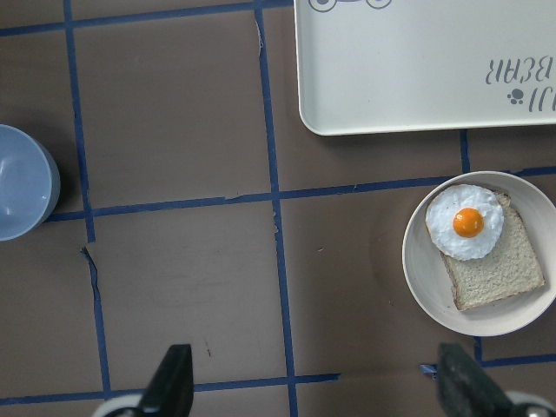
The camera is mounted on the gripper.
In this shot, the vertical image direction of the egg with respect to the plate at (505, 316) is up.
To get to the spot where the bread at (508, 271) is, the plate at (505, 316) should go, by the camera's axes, 0 inches to the right, 2 inches up and 0 inches back.
